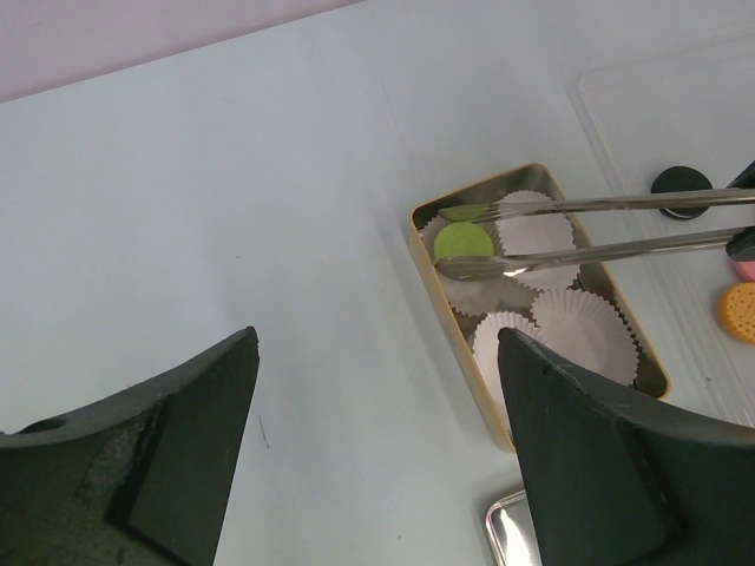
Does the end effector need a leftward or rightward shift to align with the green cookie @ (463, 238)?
Right, no doubt.

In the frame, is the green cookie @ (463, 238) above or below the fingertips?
In the frame, the green cookie @ (463, 238) is above the fingertips.

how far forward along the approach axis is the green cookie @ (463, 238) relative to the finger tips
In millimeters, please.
Approx. 175 millimeters.

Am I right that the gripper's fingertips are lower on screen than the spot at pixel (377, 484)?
No.

